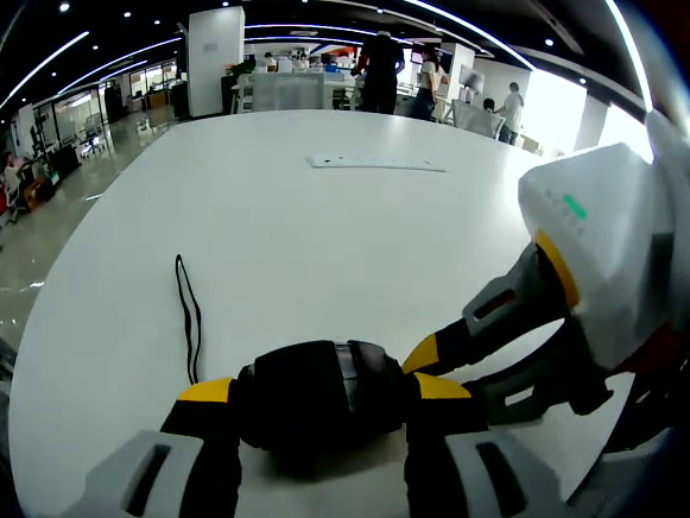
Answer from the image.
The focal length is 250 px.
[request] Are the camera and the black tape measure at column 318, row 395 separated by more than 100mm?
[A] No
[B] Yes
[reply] [A] No
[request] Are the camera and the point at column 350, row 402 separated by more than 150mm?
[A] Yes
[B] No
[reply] [B] No
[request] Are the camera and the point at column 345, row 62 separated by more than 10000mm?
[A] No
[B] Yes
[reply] [A] No
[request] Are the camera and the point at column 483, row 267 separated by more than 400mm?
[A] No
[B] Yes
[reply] [A] No
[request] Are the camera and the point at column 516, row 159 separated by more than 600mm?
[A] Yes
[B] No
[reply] [A] Yes
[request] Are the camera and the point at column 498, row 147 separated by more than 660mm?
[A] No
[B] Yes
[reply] [B] Yes
